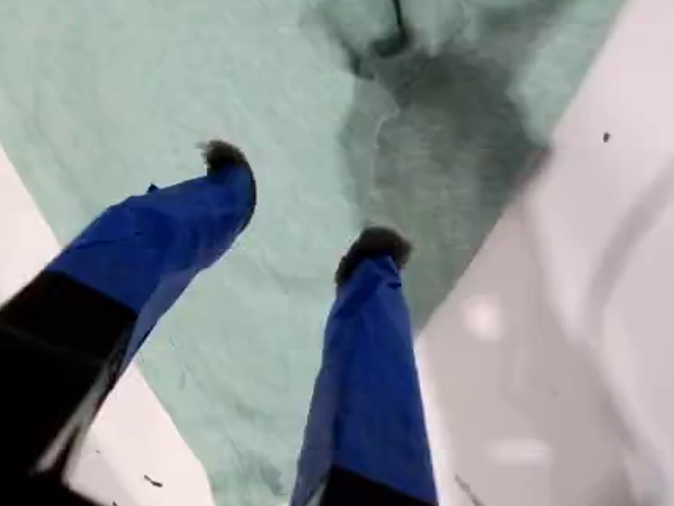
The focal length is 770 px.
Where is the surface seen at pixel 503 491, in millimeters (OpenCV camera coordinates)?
(67, 96, 306)

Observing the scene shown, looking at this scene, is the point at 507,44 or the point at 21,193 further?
the point at 21,193

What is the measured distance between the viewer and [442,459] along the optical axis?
0.313m

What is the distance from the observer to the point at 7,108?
0.364 m

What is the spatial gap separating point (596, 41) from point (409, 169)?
0.075m

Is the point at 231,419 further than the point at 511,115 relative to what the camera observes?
Yes

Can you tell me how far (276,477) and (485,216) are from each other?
6.25 inches

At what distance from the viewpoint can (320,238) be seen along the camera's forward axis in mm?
310

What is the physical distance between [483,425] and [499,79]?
13.3 cm

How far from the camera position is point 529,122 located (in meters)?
0.265

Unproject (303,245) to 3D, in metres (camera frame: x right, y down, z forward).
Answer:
(-0.014, -0.003, 0.315)

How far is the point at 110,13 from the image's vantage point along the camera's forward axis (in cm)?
32.1

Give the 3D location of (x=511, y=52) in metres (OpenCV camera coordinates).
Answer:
(0.058, -0.066, 0.260)

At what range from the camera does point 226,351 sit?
1.138ft

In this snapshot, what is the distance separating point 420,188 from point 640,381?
0.343ft

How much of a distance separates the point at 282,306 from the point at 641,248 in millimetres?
144

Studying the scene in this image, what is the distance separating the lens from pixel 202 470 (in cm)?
37.0

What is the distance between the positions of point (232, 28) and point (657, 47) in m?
0.150

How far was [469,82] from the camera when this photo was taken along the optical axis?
0.880 feet

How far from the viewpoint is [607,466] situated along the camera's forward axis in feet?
0.936

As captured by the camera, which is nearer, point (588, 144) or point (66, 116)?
point (588, 144)
